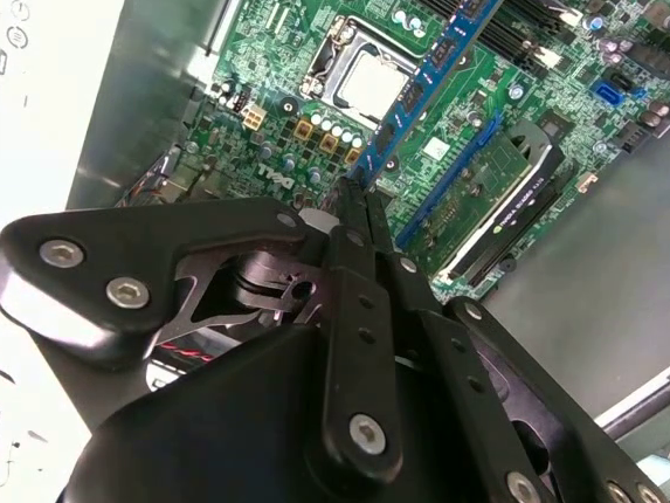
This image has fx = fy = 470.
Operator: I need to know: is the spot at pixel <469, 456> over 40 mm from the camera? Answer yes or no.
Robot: yes
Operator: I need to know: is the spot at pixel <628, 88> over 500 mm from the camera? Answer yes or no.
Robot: no
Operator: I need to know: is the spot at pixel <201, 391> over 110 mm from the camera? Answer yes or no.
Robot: no
